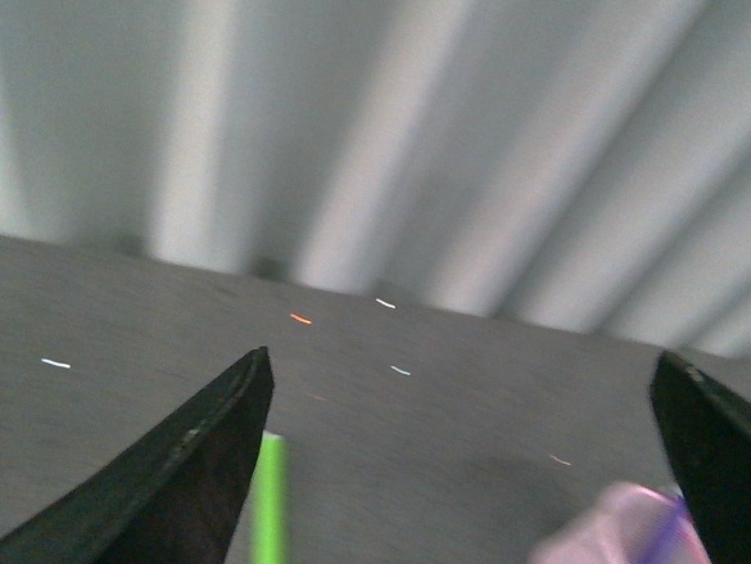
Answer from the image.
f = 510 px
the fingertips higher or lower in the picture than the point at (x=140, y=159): Lower.
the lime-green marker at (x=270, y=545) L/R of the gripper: Left.
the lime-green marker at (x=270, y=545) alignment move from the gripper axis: 10.2 cm left and 26.3 cm down.
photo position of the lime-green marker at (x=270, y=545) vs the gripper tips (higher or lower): Lower.
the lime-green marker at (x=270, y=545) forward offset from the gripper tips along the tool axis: 12.2 cm.
